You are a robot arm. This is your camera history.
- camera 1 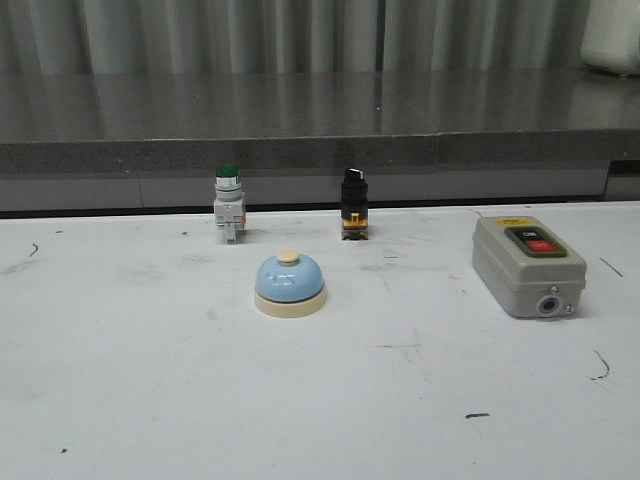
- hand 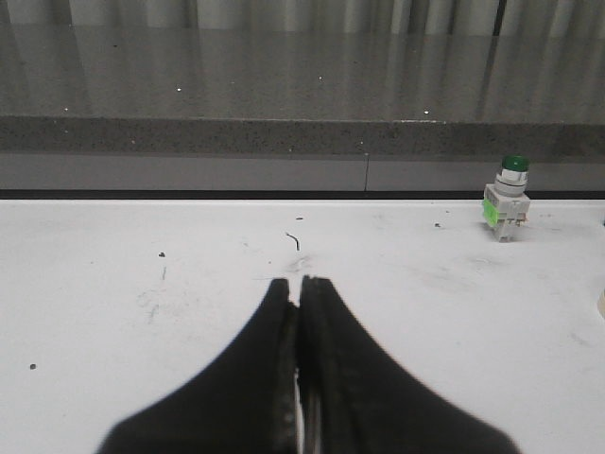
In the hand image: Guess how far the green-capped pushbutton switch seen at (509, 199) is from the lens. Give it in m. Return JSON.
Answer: {"estimate_m": 0.443}
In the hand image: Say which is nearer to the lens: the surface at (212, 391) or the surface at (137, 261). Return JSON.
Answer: {"estimate": "surface at (212, 391)"}
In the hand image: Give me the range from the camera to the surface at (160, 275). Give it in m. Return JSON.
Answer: {"estimate_m": 0.405}
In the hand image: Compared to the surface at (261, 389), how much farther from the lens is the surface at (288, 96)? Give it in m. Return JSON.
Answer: {"estimate_m": 0.507}
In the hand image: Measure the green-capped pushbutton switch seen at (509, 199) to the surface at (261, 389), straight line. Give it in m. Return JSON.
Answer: {"estimate_m": 0.426}
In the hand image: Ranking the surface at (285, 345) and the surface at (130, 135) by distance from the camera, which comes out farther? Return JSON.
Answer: {"estimate": "surface at (130, 135)"}
